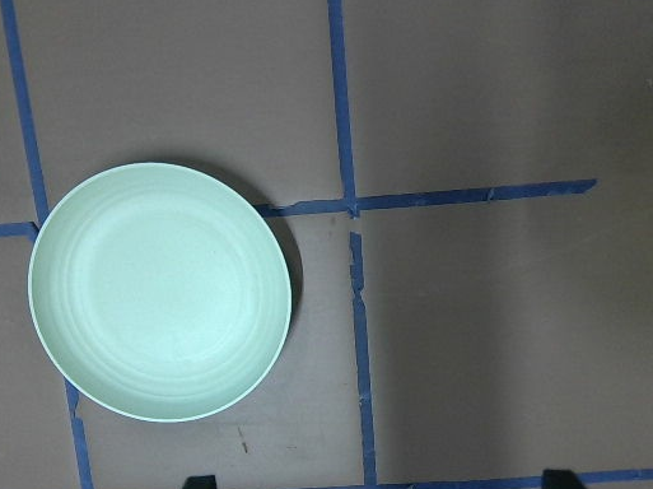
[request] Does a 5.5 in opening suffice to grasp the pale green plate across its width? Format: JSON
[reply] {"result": false}
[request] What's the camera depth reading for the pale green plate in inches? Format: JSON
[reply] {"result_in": 18.3}
